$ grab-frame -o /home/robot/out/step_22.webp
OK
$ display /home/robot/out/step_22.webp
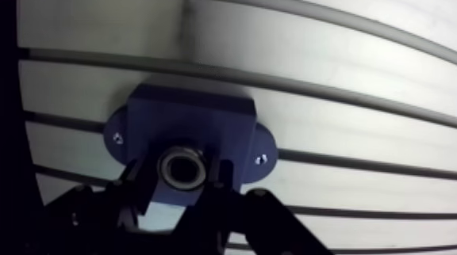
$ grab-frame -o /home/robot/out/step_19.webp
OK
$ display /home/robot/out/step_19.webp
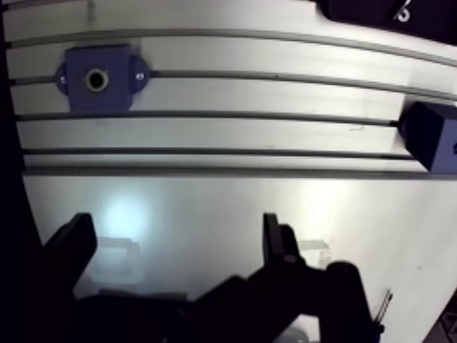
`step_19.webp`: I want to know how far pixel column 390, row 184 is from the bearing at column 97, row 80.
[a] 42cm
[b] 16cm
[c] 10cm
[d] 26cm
a
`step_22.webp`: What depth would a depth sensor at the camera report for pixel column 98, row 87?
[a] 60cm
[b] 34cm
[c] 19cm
c
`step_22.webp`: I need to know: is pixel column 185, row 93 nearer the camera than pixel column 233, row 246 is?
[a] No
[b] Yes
b
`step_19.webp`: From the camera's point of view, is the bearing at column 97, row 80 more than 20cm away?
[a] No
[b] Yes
b
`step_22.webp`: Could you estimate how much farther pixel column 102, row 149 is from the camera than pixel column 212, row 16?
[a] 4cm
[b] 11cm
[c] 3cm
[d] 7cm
a
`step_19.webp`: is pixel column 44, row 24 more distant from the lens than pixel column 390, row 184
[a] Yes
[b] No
b
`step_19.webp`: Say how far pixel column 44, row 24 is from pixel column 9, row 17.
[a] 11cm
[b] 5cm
b
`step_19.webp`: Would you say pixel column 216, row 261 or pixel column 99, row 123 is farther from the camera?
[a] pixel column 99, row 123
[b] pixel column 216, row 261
b
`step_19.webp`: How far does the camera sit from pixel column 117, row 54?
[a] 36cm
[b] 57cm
a
